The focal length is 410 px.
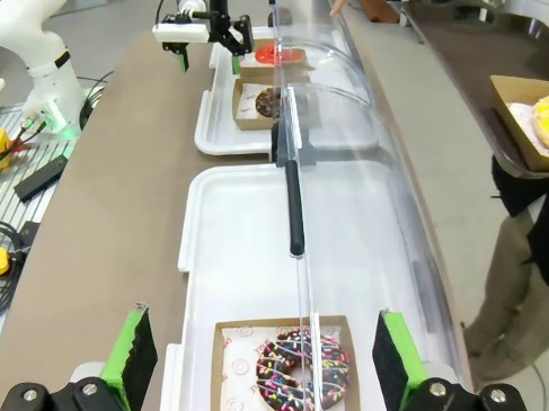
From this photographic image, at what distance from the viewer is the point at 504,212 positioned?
167.2cm

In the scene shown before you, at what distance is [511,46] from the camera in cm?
49.0

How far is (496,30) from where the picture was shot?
1.705 feet

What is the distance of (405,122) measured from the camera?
2.115 meters

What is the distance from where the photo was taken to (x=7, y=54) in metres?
3.108

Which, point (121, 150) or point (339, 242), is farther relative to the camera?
point (121, 150)

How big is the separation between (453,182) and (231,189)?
151.8 cm

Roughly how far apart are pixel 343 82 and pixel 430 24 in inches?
6.91

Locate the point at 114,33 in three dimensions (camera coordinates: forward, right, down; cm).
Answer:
(312.5, -136.4, -150.1)

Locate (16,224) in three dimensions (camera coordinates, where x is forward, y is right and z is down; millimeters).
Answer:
(767, -562, 42)

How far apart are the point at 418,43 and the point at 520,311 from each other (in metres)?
2.430

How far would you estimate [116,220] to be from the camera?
1.901ft

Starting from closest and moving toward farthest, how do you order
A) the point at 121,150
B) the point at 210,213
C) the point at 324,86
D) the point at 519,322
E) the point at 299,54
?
the point at 324,86
the point at 299,54
the point at 210,213
the point at 121,150
the point at 519,322

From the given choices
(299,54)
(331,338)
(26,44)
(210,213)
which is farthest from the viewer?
(26,44)

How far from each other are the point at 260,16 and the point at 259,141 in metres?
2.861

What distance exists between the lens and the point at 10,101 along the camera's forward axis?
8.197 ft

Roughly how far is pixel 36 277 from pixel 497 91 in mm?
645

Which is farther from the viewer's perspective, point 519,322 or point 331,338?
point 519,322

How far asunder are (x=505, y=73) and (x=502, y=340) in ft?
2.745

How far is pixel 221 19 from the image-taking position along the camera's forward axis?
55.2cm

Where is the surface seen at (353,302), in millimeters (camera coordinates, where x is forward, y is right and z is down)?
(472, 95, 115)

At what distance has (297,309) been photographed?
1.546ft

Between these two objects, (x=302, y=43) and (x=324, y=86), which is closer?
(x=324, y=86)
